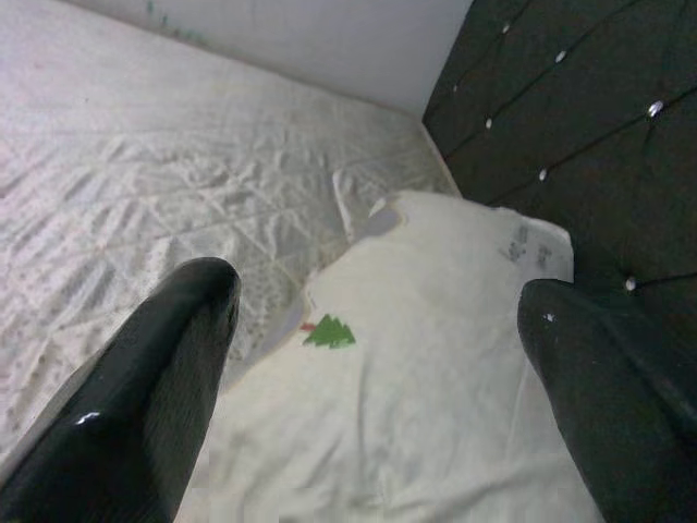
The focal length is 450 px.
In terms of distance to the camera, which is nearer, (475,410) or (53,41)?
(475,410)

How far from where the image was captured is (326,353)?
368 millimetres

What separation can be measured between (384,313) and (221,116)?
0.71 m

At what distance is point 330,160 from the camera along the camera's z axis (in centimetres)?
94.4

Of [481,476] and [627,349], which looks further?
[481,476]

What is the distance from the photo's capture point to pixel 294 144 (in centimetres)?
94.4

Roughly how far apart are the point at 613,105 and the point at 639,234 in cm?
21.3

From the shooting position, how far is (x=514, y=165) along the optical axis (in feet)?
2.82

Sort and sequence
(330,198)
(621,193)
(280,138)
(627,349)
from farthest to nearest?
1. (280,138)
2. (330,198)
3. (621,193)
4. (627,349)

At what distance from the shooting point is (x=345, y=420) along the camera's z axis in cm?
32.6

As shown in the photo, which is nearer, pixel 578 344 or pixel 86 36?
pixel 578 344

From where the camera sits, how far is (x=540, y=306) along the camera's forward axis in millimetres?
94

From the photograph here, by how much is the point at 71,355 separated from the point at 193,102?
0.67m

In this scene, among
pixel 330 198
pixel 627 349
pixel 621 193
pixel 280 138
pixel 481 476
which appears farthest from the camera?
pixel 280 138

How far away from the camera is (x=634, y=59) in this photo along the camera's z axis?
63.6 centimetres

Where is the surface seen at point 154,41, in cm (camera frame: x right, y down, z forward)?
(-51.2, -56.2, 112.2)

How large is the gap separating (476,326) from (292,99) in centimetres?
92.2

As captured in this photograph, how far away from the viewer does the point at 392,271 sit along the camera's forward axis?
0.45 meters

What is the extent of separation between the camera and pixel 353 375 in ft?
1.15

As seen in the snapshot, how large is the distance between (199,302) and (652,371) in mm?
72

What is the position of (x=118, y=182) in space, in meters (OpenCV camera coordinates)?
(-0.346, -0.118, 0.645)

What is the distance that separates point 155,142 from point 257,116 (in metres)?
0.29

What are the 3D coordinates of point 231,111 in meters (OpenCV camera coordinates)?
(-0.270, -0.330, 0.966)
